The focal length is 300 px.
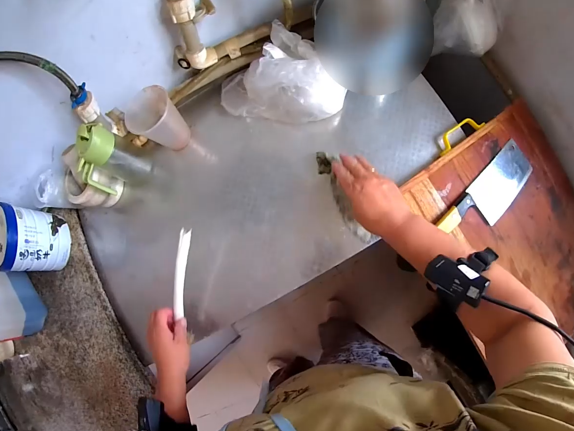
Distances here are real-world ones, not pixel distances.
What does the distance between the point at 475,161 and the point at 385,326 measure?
34.82 inches

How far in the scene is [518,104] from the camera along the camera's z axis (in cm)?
46.2

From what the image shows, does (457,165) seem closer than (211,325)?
Yes

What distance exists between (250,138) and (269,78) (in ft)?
0.45

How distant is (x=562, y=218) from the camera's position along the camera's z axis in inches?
17.42

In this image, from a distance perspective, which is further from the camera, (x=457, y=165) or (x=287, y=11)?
(x=457, y=165)

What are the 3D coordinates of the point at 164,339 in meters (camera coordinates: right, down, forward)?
(-0.194, 0.188, 0.409)

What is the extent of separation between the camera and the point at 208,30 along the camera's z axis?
46.9 cm

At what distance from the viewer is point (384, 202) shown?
38.5cm

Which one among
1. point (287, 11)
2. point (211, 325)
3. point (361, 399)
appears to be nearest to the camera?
point (361, 399)

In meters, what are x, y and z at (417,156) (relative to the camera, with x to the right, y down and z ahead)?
(0.236, -0.107, 0.506)

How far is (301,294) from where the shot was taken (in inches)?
45.71

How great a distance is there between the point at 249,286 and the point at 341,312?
0.81 metres

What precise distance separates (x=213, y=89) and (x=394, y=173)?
1.304 ft

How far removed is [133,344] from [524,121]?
3.129 ft

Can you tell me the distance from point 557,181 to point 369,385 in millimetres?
589

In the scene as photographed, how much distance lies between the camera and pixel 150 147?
571mm

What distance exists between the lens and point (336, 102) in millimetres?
499

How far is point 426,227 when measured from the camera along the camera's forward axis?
346 millimetres

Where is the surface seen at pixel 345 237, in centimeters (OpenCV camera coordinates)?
(9.8, 3.7, 50.2)

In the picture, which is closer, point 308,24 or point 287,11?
point 287,11

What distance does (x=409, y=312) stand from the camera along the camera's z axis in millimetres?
1136

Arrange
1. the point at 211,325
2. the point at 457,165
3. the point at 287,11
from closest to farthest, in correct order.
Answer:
the point at 287,11 < the point at 457,165 < the point at 211,325
